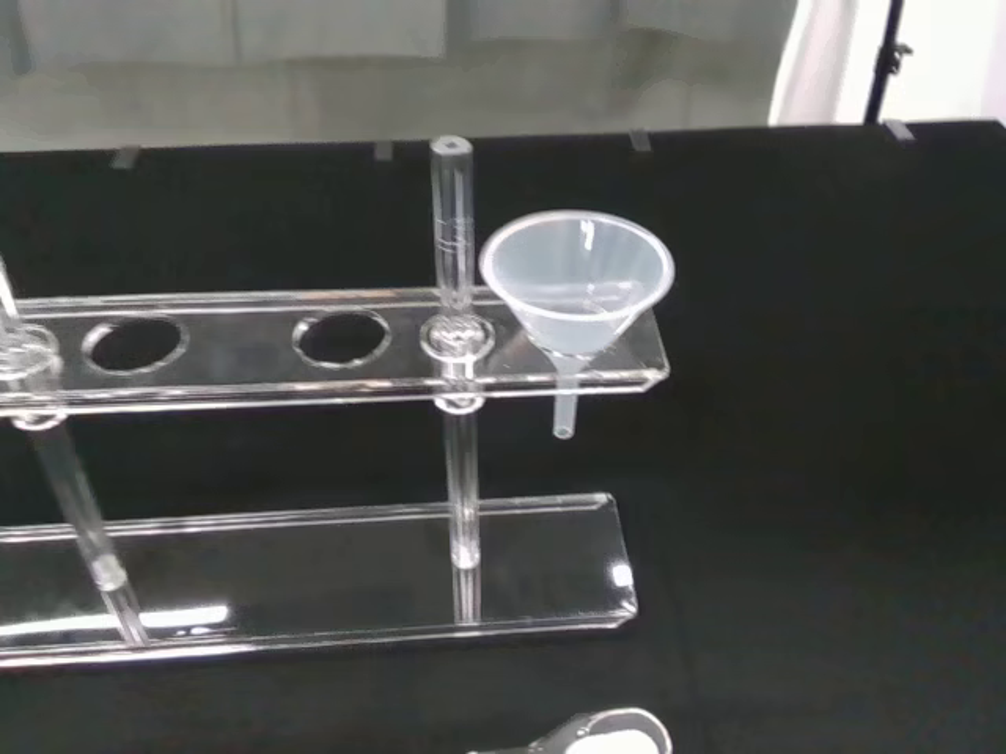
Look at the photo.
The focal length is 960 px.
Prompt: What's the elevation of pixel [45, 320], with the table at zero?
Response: 18.8 centimetres.

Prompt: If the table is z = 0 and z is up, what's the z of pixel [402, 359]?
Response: 18.3 centimetres.

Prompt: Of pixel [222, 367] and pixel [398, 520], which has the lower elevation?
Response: Pixel [398, 520].

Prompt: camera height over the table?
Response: 47.7 centimetres.

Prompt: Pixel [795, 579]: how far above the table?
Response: 0.0 centimetres.

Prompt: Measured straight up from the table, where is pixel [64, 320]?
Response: 18.7 centimetres.

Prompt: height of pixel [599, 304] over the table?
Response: 19.3 centimetres.

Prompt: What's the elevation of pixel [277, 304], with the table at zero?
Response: 18.4 centimetres.

